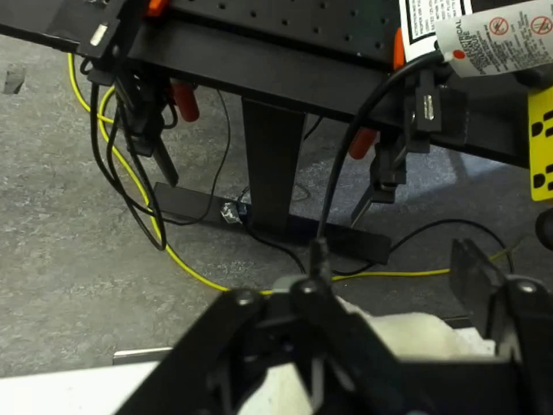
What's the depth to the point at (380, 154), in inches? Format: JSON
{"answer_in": 14.2}
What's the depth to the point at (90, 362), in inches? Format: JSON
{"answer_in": 42.6}
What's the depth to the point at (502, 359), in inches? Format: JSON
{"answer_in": 3.7}
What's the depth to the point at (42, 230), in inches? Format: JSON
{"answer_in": 47.2}
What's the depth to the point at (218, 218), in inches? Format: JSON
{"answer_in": 44.3}
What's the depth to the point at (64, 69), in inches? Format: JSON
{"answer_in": 53.5}
